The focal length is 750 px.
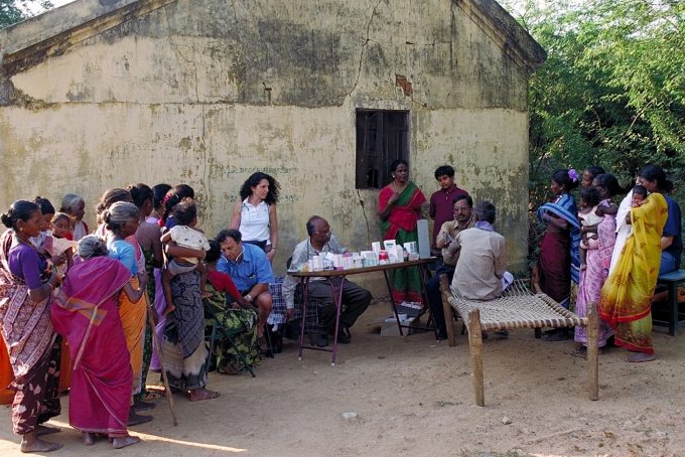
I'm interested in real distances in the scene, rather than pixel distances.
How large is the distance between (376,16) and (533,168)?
5.00 meters

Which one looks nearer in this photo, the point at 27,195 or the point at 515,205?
the point at 27,195

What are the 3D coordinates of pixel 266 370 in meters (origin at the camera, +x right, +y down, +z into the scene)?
(-0.65, 1.22, 6.40)

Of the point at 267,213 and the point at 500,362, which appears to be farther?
the point at 267,213

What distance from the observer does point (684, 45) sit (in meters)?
9.52

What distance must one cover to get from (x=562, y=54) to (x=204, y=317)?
9.33m

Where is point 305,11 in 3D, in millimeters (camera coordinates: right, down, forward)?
(-402, -2379, 8237)

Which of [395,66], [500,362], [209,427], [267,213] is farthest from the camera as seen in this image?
[395,66]

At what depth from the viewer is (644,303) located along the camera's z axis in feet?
20.4

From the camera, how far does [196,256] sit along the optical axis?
544 cm

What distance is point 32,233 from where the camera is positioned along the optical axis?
4.55 metres

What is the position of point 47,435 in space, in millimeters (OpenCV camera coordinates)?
(-1936, 1361, 4934)

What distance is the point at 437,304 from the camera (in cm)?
726

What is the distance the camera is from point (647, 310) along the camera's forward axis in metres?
6.22

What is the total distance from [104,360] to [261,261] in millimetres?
2203

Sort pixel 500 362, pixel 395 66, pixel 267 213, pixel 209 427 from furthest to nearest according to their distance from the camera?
pixel 395 66 > pixel 267 213 > pixel 500 362 > pixel 209 427

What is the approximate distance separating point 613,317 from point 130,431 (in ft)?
13.0

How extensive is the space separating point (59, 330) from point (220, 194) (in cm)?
331

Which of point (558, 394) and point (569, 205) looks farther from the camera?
point (569, 205)

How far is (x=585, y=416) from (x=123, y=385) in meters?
3.04

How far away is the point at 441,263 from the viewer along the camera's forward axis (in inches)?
298

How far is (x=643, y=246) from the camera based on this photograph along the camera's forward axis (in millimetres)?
6156

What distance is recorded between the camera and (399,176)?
8467 mm
